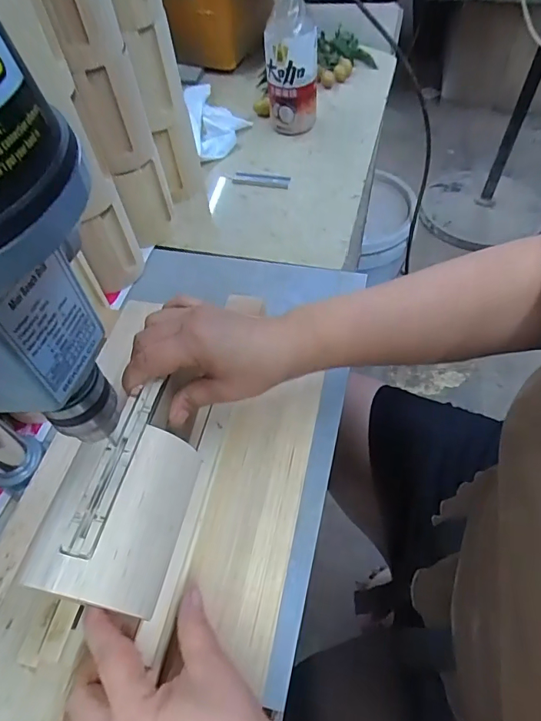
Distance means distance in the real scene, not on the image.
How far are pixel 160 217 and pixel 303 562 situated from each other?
40.7 cm

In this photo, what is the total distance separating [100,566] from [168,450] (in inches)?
2.88

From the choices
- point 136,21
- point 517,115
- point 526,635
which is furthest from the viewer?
point 517,115

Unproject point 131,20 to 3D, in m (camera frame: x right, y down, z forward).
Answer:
(-0.132, -0.322, 0.429)

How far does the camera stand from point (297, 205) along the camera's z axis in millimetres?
574

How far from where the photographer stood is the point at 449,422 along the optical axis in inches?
20.55

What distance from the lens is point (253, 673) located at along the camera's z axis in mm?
268

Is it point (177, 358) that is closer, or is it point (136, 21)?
point (177, 358)

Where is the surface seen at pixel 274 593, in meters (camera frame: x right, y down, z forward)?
(0.003, 0.154, 0.300)

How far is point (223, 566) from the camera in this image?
310 millimetres

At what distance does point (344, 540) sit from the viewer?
36.38 inches

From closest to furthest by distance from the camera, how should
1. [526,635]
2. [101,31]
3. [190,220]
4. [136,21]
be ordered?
[526,635] < [101,31] < [136,21] < [190,220]

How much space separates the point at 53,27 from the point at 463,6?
197.4cm

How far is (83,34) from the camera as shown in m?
0.379

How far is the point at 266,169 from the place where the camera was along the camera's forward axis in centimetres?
62.5

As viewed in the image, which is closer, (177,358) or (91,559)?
(91,559)

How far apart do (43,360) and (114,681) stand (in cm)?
17.1

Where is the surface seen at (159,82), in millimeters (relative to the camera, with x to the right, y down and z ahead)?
(-119, -298, 485)

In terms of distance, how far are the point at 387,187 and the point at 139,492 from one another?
39.62 inches

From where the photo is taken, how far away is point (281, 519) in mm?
333

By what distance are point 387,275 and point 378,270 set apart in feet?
0.130

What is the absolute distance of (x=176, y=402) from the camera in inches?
12.37
